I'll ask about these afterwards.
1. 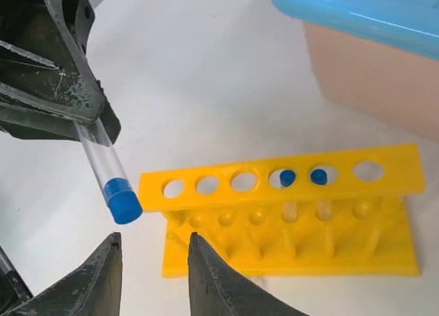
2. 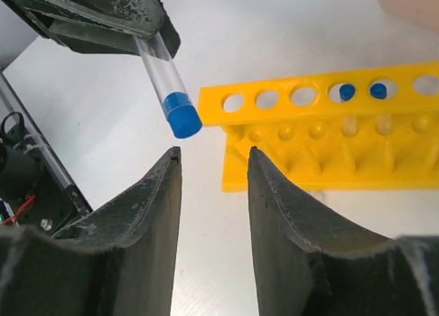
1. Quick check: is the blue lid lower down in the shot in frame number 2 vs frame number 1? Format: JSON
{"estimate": "no"}
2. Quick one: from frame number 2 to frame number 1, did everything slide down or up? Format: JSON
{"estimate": "down"}
